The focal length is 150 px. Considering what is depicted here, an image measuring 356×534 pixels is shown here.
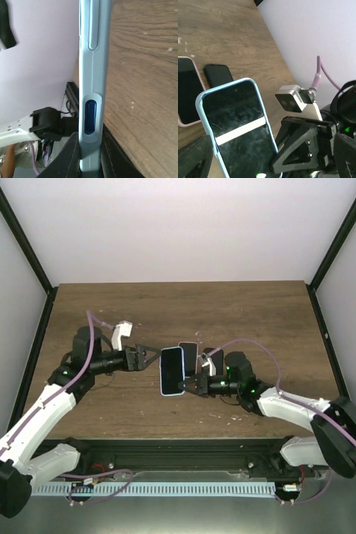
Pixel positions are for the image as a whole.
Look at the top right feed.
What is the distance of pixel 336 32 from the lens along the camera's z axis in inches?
25.52

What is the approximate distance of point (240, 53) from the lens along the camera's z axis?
1.675ft

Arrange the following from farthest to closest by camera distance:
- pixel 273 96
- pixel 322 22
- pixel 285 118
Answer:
pixel 322 22, pixel 273 96, pixel 285 118

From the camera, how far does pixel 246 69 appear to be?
0.498 meters

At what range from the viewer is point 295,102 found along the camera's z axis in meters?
0.223

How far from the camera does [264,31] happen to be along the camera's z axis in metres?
0.717

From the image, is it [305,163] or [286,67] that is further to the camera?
[286,67]

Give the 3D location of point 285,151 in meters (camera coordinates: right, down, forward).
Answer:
(0.025, 0.086, 0.199)

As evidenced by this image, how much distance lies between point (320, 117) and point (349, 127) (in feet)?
0.327

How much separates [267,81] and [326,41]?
361mm

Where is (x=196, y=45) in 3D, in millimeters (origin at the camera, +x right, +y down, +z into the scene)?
(-186, -115, 388)

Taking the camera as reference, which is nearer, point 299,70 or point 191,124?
point 191,124

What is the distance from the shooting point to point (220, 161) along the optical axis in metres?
0.151

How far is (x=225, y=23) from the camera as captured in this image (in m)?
0.514

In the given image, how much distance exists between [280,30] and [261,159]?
2.393ft

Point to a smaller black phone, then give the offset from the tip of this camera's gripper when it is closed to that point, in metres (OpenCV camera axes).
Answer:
(219, 75), offset (-0.131, -0.071, 0.294)

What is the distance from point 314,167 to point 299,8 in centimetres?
72.0

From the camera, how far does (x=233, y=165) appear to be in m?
0.160
